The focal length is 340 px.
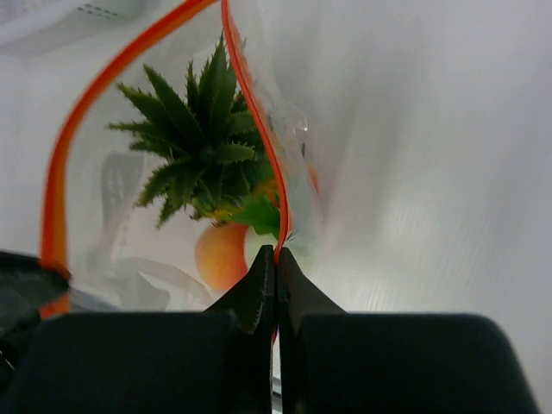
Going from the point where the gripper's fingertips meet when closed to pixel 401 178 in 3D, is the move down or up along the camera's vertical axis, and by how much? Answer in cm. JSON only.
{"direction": "up", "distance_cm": 5.2}

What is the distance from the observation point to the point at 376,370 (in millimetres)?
31

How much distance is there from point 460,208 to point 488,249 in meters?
0.05

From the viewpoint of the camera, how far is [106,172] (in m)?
0.44

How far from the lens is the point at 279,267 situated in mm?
118

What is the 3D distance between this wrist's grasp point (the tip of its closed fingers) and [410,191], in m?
0.24

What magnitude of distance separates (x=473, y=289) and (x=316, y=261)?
0.16 meters

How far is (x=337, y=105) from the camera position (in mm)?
351

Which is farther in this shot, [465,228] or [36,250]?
[36,250]

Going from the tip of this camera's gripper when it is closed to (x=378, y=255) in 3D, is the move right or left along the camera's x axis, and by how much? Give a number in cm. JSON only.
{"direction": "right", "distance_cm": 10.5}

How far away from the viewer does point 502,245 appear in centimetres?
32.1

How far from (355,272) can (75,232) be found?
1.247 ft

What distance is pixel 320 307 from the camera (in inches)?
3.27

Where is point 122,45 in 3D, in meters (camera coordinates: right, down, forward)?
(-0.194, -0.205, 0.415)

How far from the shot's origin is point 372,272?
356 mm

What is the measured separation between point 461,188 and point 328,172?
13.1 centimetres

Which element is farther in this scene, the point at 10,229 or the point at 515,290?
the point at 10,229

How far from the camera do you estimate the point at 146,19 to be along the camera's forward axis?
15.85 inches

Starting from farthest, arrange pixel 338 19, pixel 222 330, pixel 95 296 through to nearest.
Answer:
pixel 95 296 > pixel 338 19 > pixel 222 330

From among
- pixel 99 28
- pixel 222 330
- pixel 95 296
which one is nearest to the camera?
pixel 222 330

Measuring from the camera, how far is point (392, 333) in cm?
3.3

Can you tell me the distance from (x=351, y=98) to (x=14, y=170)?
476 millimetres

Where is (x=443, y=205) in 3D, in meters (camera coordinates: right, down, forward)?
(0.162, -0.005, 0.332)

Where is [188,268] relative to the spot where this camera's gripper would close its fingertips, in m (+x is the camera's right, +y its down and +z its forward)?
(-0.109, 0.051, 0.262)

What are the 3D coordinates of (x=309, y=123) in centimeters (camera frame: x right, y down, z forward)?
(3.2, -9.3, 36.0)

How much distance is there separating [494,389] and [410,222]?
13.07 inches

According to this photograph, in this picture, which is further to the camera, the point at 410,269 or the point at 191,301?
the point at 191,301
